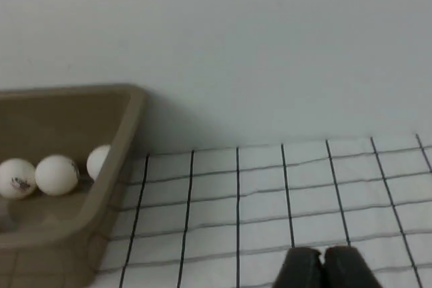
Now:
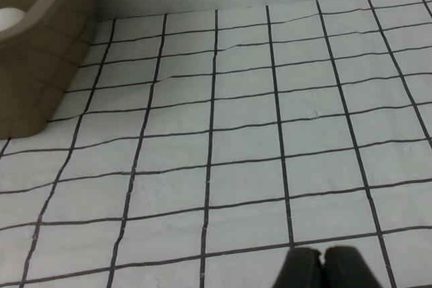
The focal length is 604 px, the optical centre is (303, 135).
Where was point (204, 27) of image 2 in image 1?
[227, 167]
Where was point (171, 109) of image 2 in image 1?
[202, 263]
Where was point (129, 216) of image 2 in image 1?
out of view
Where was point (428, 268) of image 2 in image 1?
out of view
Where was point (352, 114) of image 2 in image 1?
hidden
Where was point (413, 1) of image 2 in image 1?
[412, 146]
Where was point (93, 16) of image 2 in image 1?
[130, 162]
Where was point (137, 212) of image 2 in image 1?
out of view
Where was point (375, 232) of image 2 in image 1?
out of view
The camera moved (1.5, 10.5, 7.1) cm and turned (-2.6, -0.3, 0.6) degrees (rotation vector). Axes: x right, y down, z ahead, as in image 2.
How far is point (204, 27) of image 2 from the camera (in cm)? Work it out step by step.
Match in image 1: (227, 167)
Lens distortion: small
With the camera's turn undone = (227, 167) rotated by (2.6, 0.3, -0.6) degrees = (231, 140)
Shift in y = 140 - 27 = 113 px
Pixels from centre = 140 - 135 = 5 px
Depth = (focal length * move down - pixels from centre * move ahead) / shift = (604 * 10.5 - 5 * 7.1) / 113 = (6342 - 35.5) / 113 = 6306.5 / 113 = 55.8 cm
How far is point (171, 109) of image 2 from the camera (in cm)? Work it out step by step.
Match in image 1: (202, 263)
Lens distortion: small
With the camera's turn undone = (202, 263) rotated by (2.6, 0.3, -0.6) degrees = (207, 236)
Shift in y = 236 - 109 = 127 px
Pixels from centre = 236 - 135 = 101 px
Depth = (focal length * move down - pixels from centre * move ahead) / shift = (604 * 10.5 - 101 * 7.1) / 127 = (6342 - 717.1) / 127 = 5624.9 / 127 = 44.3 cm
